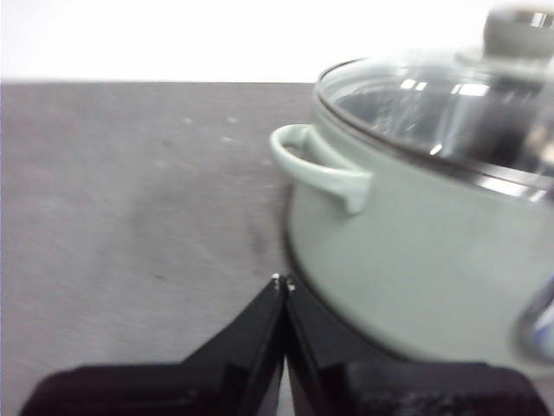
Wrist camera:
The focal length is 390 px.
With respect to the gripper, is the pot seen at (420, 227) located on the left or on the right?
(A) left
(B) right
-> (B) right
How far ahead along the tool axis is the pot from the TCP?
(A) 65mm
(B) 33mm
-> (A) 65mm
